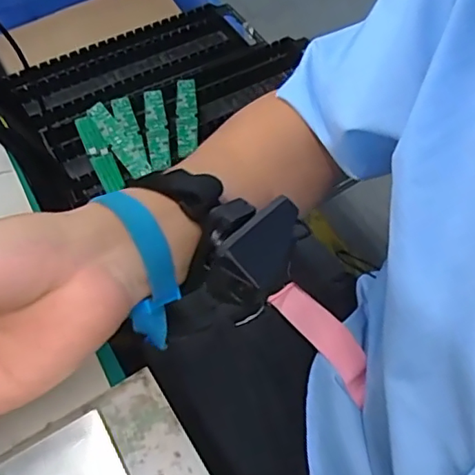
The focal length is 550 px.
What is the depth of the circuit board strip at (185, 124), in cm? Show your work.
Opposite edges: (184, 79), (188, 156)
True span ≈ 10.5 cm
Apparent span = sqrt((188 - 184)^2 + (156 - 79)^2) = 77 px
Depth = focal length * true span / apparent span = 550 * 10.5 / 77 = 75.0 cm
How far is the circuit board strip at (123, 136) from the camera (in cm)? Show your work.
Opposite edges: (98, 102), (145, 175)
True span ≈ 11.3 cm
Apparent span = sqrt((145 - 98)^2 + (175 - 102)^2) = 87 px
Depth = focal length * true span / apparent span = 550 * 11.3 / 87 = 71.4 cm
